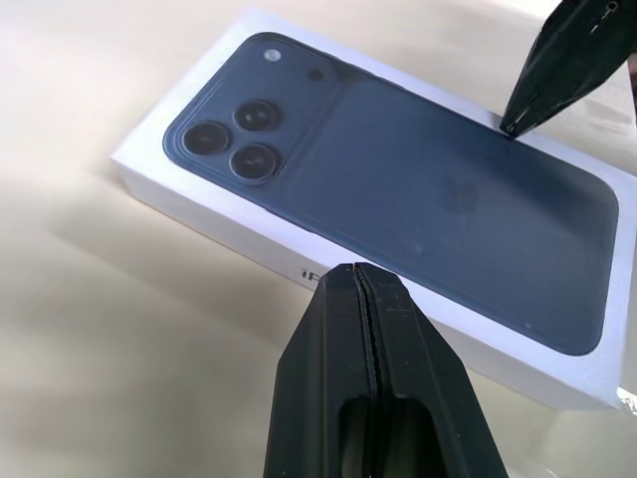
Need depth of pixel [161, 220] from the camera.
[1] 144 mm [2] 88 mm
1
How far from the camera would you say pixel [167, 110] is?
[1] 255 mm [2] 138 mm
2
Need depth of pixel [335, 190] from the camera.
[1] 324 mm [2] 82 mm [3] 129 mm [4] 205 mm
3
